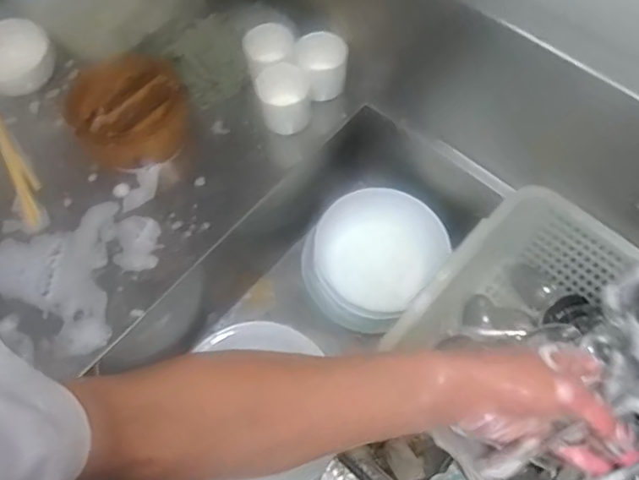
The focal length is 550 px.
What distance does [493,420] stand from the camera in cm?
40.2

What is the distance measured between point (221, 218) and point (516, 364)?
1.324 feet

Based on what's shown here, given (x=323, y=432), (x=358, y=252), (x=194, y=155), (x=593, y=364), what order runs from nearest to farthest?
(x=323, y=432) → (x=593, y=364) → (x=194, y=155) → (x=358, y=252)

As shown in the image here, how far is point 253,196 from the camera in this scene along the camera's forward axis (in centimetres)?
68.5

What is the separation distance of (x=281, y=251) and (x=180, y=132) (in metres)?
0.248

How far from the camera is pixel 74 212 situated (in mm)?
700

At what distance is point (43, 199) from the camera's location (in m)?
0.710

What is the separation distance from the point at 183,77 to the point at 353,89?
0.783 feet

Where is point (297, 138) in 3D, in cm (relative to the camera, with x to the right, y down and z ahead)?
(-3.1, -14.6, 79.1)

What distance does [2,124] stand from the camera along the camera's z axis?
755 mm

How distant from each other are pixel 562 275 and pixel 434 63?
32.7cm

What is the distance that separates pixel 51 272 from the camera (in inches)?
26.20

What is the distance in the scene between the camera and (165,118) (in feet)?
2.343

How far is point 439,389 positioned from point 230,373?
0.148 m

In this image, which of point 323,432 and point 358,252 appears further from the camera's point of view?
point 358,252

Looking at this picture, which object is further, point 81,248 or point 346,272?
point 346,272

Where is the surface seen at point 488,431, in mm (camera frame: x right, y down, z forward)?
(125, 141, 406)

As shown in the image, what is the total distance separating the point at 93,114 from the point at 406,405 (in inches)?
22.16

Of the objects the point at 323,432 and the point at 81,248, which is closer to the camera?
the point at 323,432

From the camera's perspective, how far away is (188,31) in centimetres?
76.9

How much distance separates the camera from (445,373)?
392 mm

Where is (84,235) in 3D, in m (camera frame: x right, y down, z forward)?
(-0.290, -0.006, 0.681)

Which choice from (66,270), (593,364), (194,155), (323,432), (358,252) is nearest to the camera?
(323,432)
